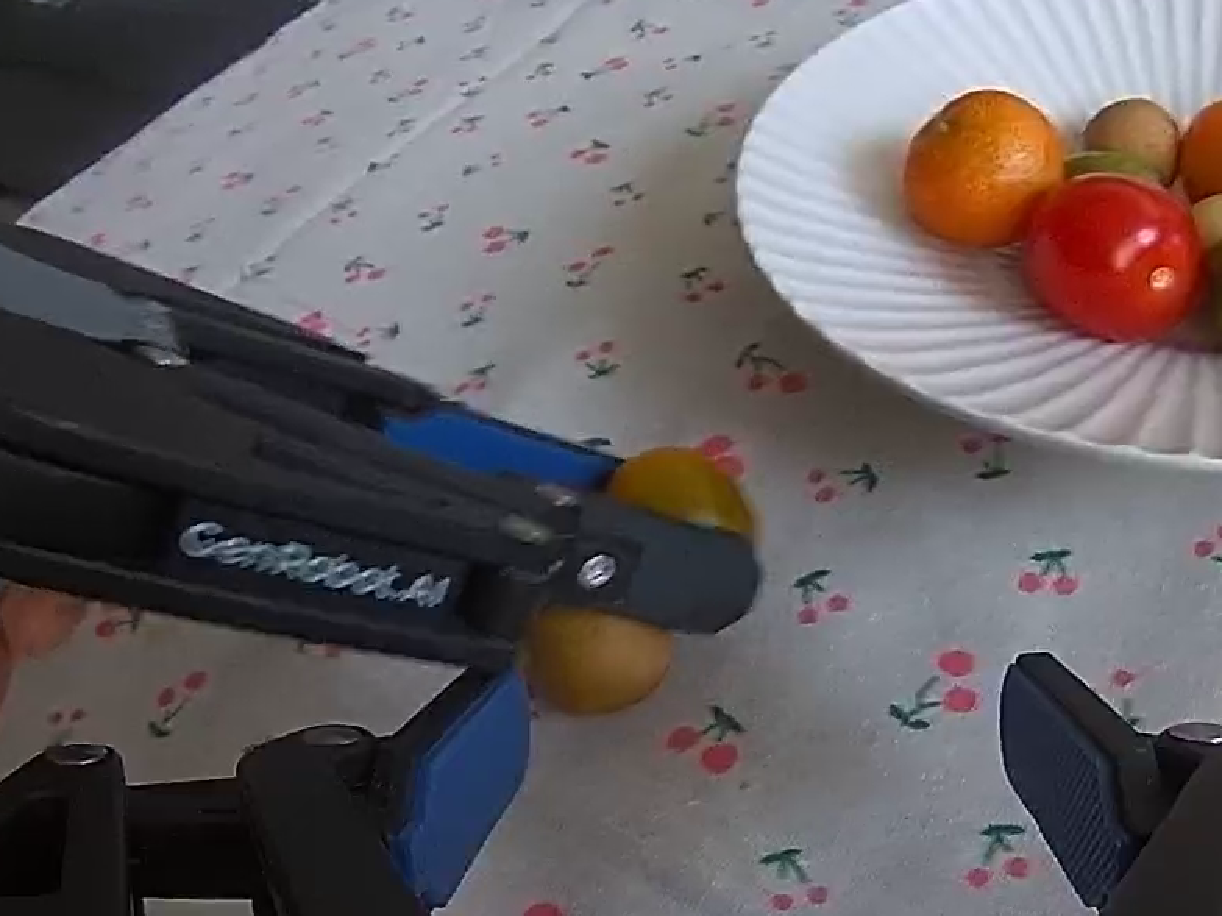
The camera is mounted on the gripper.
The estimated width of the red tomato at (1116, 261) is 4 cm.
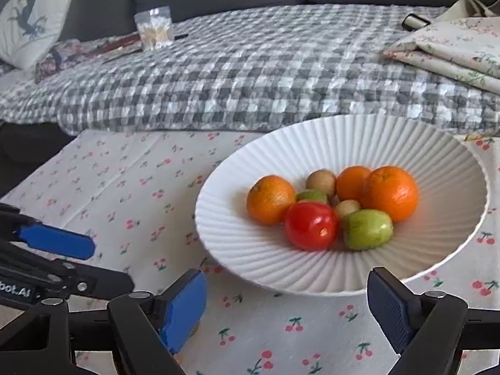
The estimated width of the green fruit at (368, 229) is 3 cm.
